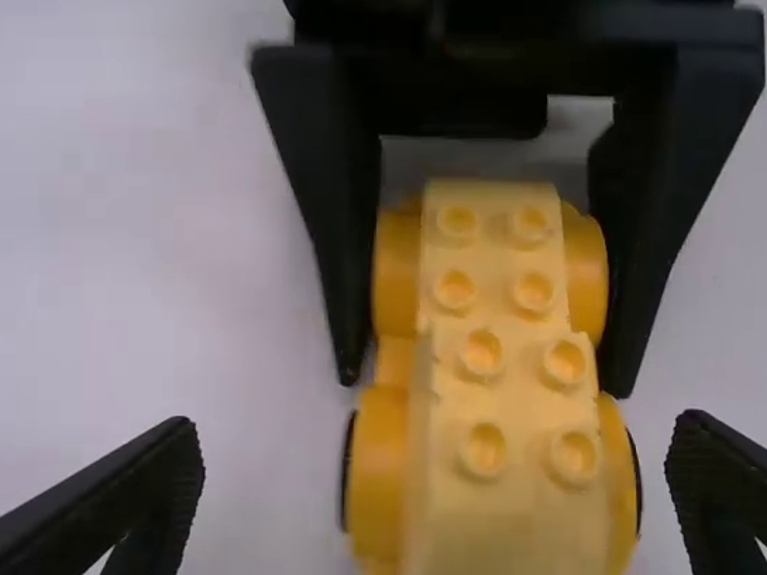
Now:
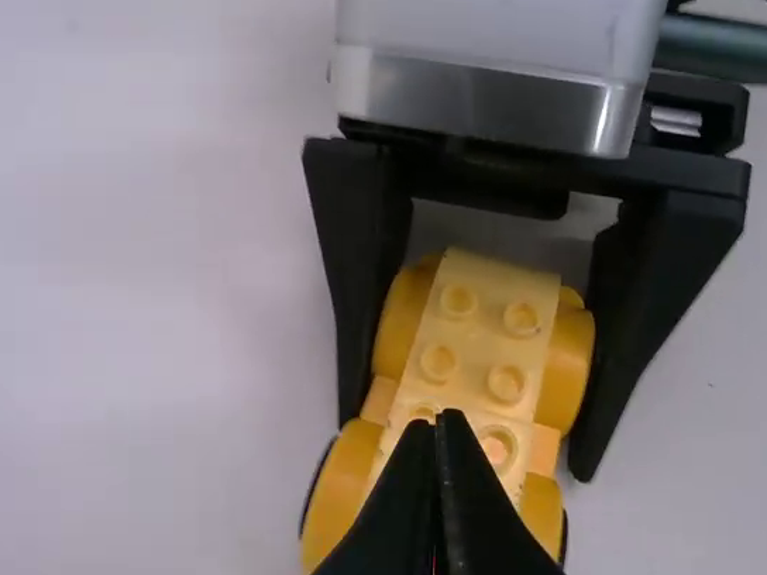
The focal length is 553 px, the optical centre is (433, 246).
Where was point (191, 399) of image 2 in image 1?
[185, 372]
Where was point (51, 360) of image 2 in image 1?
[30, 351]
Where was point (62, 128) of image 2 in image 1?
[12, 119]
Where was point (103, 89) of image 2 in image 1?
[52, 75]
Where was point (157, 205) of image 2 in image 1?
[124, 182]
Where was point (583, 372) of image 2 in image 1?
[596, 275]
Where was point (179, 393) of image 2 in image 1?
[172, 368]
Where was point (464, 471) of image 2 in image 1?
on the gripper
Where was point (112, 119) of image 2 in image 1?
[65, 103]
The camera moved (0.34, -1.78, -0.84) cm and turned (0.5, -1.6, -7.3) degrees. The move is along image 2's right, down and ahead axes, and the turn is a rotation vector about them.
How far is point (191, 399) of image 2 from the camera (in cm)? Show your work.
In image 1: (185, 372)
Lens distortion: small
With the camera's turn undone = (185, 372) rotated by (-0.5, 1.6, 7.3) degrees = (189, 344)
Disparity in y = 344 - 399 = -55 px
Pixels from centre = 344 - 246 = 98 px
Depth = (focal length · move down - pixels from centre · move ahead) / disparity = (553 · (-1.78) - 98 · (-0.84)) / (-55) = (-984.34 - (-82.32)) / (-55) = -902.02 / (-55) = 16.4 cm
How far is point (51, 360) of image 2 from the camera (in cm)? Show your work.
In image 1: (30, 351)
Lens distortion: small
With the camera's turn undone = (30, 351) rotated by (-0.5, 1.6, 7.3) degrees = (43, 304)
Disparity in y = 304 - 360 = -56 px
Pixels from centre = 304 - 246 = 58 px
Depth = (focal length · move down - pixels from centre · move ahead) / disparity = (553 · (-1.78) - 58 · (-0.84)) / (-56) = (-984.34 - (-48.72)) / (-56) = -935.62 / (-56) = 16.7 cm
